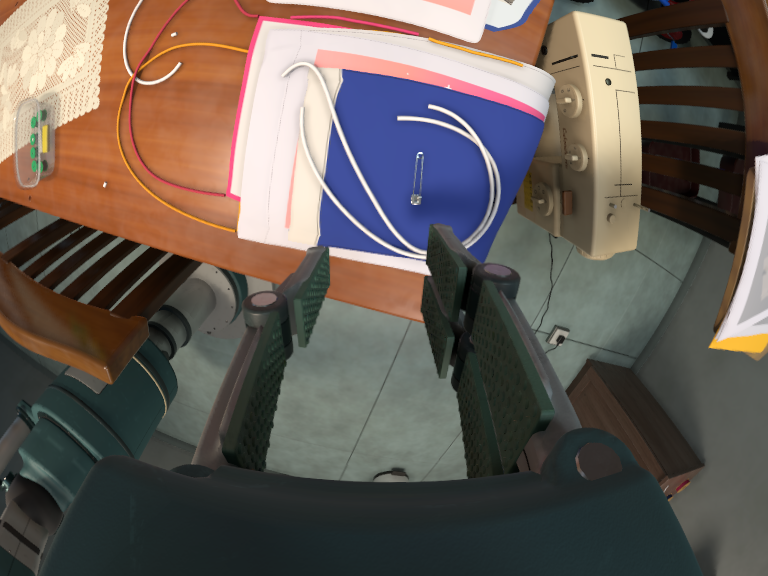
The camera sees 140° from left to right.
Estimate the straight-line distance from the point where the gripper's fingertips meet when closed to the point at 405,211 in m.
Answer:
0.182

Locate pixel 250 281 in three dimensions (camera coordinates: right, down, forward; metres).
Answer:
(-0.532, -0.026, 1.178)

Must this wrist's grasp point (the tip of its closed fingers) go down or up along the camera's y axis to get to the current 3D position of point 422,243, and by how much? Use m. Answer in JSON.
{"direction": "up", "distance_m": 0.048}

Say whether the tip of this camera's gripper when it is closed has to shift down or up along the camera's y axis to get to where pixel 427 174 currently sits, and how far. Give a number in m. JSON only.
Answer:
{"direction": "up", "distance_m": 0.118}

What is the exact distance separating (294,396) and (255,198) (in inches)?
55.43

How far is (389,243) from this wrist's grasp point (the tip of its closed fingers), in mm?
183

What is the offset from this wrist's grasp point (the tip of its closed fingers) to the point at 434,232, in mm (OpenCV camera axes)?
(32, -28, -5)

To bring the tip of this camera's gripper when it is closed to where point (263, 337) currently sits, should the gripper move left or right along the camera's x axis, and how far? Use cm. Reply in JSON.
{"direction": "left", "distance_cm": 3.8}

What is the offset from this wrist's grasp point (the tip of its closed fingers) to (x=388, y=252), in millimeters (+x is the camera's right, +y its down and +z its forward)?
(9, -38, 182)

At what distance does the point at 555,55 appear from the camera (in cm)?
33.3

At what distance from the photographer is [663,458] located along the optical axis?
825mm

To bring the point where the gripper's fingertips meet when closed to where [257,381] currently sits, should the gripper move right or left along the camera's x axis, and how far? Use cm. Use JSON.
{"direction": "left", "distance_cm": 3.4}

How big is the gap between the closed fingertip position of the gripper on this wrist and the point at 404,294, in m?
0.215

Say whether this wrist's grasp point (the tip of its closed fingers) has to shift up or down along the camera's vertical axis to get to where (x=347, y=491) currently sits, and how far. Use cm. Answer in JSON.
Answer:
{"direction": "down", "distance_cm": 3.6}

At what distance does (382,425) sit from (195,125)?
5.454 ft

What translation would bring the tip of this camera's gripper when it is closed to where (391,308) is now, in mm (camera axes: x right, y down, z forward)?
(13, 28, 221)

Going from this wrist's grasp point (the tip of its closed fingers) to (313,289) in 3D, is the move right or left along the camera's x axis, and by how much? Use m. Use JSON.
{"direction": "left", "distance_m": 0.031}

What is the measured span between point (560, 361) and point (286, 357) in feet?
5.586

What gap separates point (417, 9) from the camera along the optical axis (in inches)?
9.31

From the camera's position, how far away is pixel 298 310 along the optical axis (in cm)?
13.1
